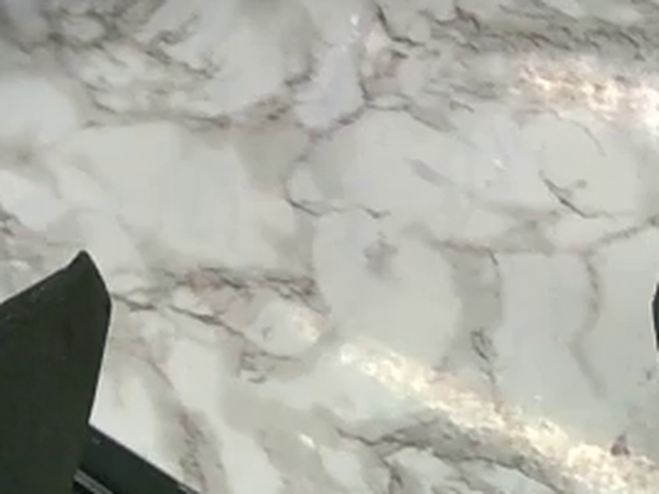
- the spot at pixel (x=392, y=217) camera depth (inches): 16.8
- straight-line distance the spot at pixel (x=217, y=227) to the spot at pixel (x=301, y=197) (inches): 2.0
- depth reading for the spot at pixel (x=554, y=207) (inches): 15.3
